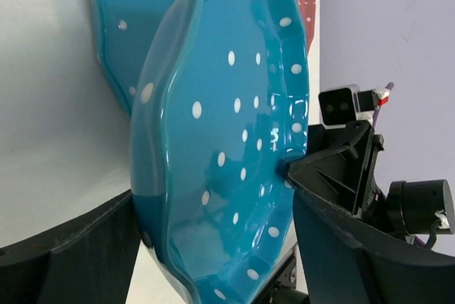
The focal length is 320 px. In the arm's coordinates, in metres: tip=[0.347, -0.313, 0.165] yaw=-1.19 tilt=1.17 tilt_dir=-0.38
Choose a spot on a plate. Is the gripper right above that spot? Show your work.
Plate: at (219, 115)
Where the gripper would land: (184, 188)
Offset right in the image ≈ 0.030 m
Offset up in the image ≈ 0.035 m
Image right, in the arm's axes = (cos(yaw), sin(yaw)) = (cos(-1.19), sin(-1.19)) = (0.372, -0.928)
Image up, in the arm's axes = (-sin(yaw), cos(yaw)) = (0.928, 0.372)
Move = offset right × image right + offset up × image up = 0.030 × (0.372, -0.928) + 0.035 × (0.928, 0.372) = (0.044, -0.015) m
New position = tip + move = (0.347, -0.313) + (0.044, -0.015) = (0.391, -0.328) m
Length of the move = √(0.044² + (-0.015)²) = 0.046 m
Lined up (within 0.02 m)? 0.046 ≥ 0.02, so no
